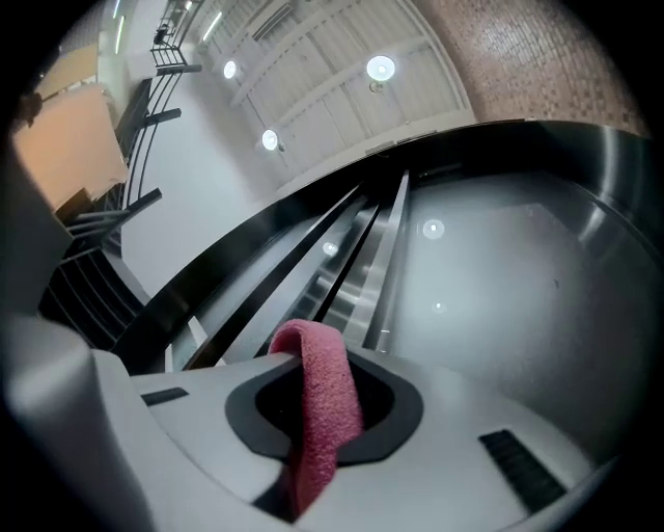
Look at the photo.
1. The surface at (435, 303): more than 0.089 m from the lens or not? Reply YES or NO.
YES
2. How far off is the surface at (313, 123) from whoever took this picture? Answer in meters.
Estimated at 3.120 m.
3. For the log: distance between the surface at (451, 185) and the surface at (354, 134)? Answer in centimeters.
~370.1 cm
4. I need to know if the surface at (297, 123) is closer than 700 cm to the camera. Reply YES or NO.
YES
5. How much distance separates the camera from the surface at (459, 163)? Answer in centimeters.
That's 55.7 cm.
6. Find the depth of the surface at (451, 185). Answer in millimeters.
Close to 502 mm.
